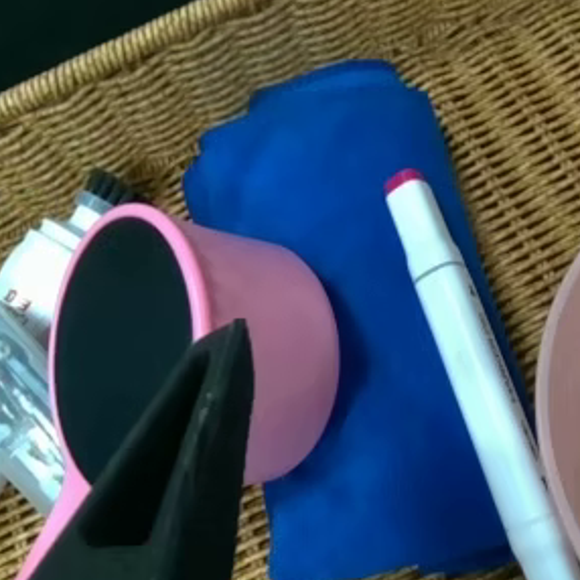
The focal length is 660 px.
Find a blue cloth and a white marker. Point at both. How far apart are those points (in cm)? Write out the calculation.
Blue cloth: at (382, 508), depth ≈ 19.5 cm
White marker: at (445, 286), depth ≈ 20.2 cm
Gap in the image plane ≈ 6.9 cm
Depth gap = 20.2 - 19.5 = 0.7 cm
Distance = √(gap in the image plane² + depth gap²) = √(6.9² + 0.7²) = 6.9 cm
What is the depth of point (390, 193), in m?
0.215
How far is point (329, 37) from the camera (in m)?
0.264
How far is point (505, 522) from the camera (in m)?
0.183
